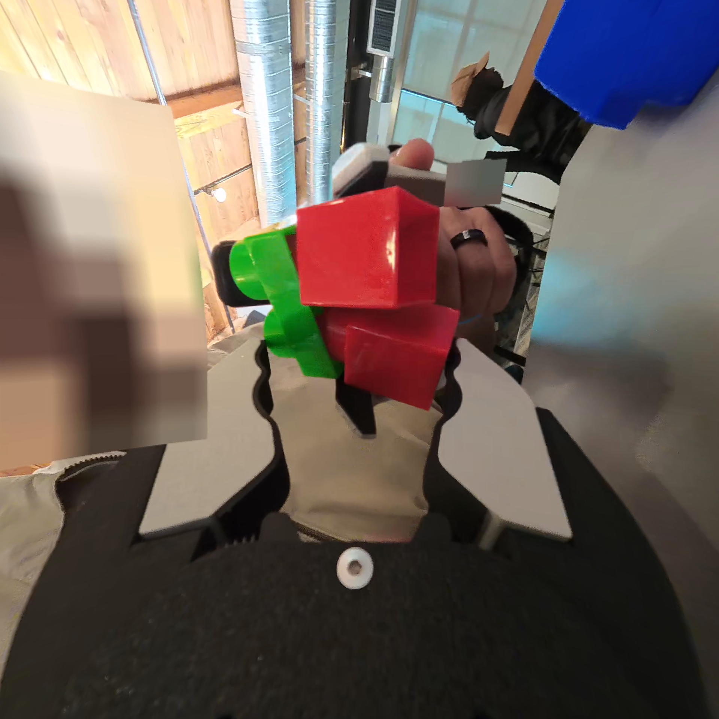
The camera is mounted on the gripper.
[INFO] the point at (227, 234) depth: 346 cm
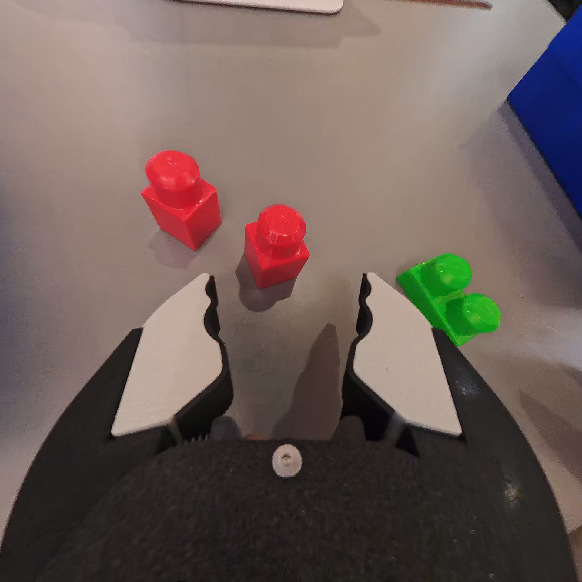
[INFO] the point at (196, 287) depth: 11 cm
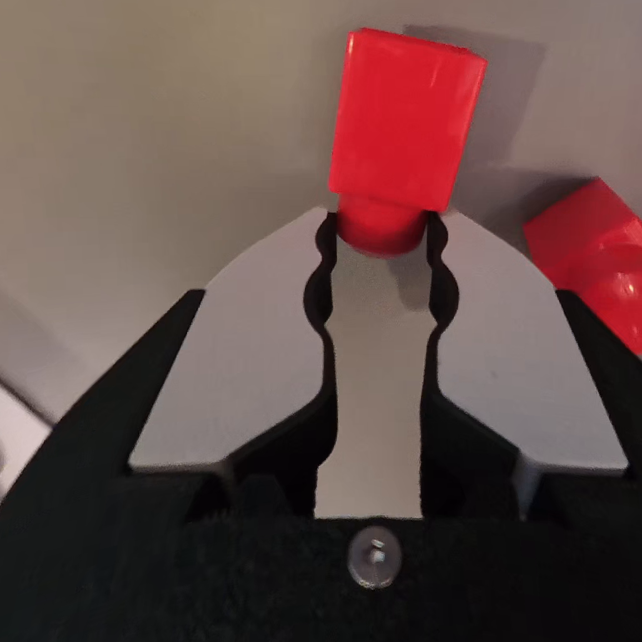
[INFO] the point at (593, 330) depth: 8 cm
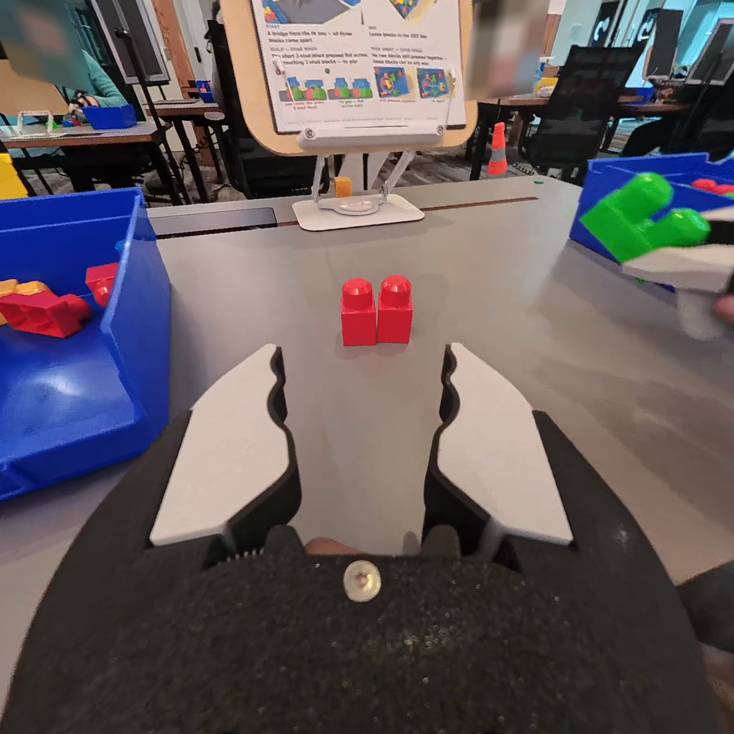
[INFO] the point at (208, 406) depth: 9 cm
